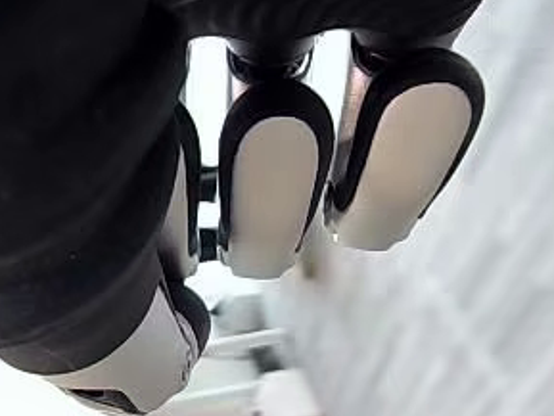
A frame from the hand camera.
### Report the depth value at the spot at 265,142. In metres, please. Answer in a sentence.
The z-distance from the camera to the spot at 265,142 is 0.092 m.

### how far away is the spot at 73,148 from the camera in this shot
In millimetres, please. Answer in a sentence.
The camera sees the spot at 73,148 at a depth of 60 mm.

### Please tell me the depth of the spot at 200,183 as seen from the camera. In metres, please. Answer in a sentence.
Looking through the camera, the spot at 200,183 is about 0.104 m away.

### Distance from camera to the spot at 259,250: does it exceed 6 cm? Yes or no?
yes

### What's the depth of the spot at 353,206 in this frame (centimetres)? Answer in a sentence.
From the lens, the spot at 353,206 is about 11.2 cm away.

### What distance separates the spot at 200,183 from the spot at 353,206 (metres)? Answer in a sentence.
From the spot at 200,183 to the spot at 353,206 it is 0.029 m.

